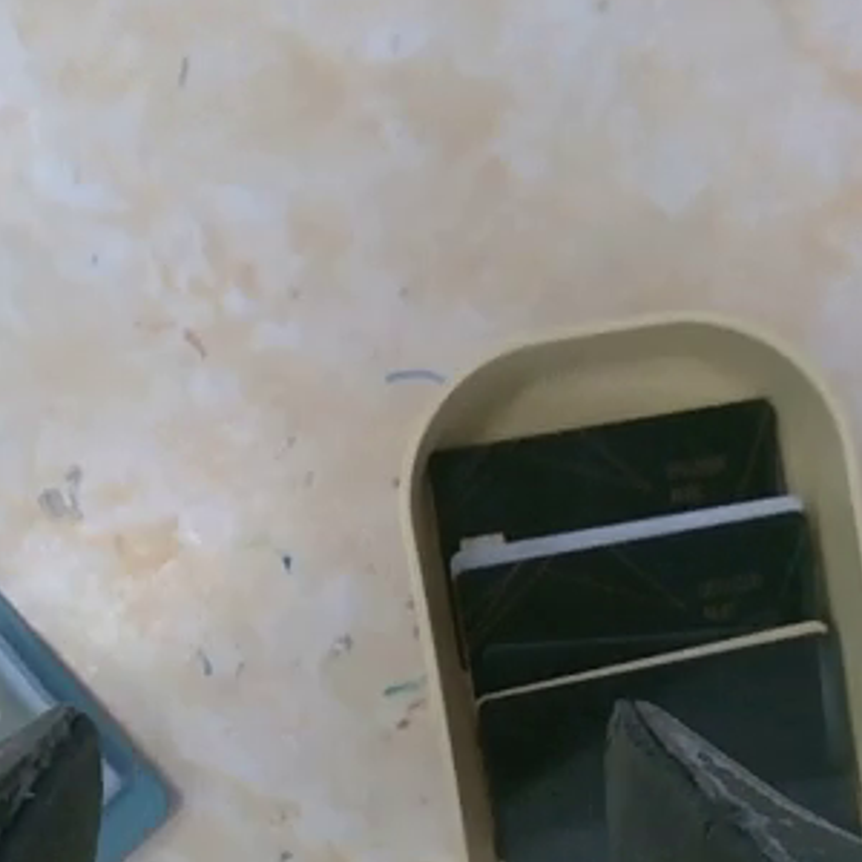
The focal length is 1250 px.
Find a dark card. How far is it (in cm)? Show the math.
Position in the image: (668, 464)
Edges: (598, 427), (613, 521)
Apparent span = √((613 − 598)² + (521 − 427)²) = 95 px
Real span ≈ 2.3 cm
Distance from the camera = focal length × real span / apparent span = 1250 × 2.3 / 95 = 30.3 cm
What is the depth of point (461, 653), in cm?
29.7
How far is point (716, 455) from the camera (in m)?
0.302
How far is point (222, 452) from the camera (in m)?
0.325
